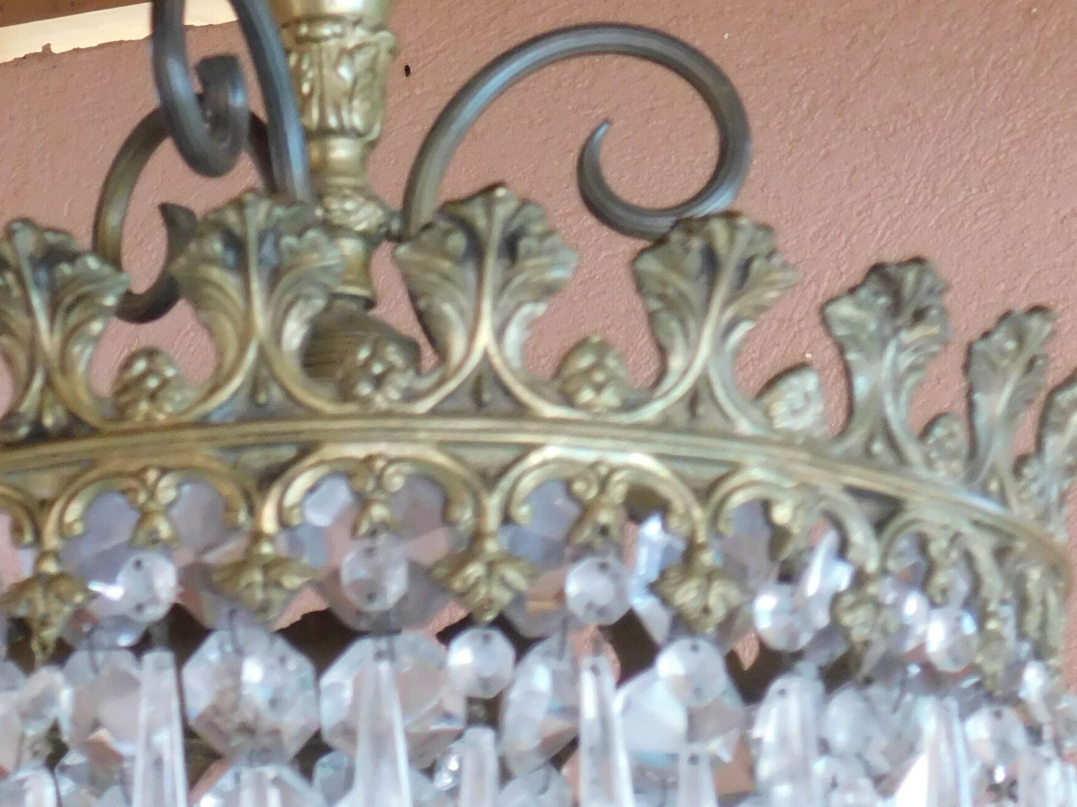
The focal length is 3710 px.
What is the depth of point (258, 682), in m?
0.83
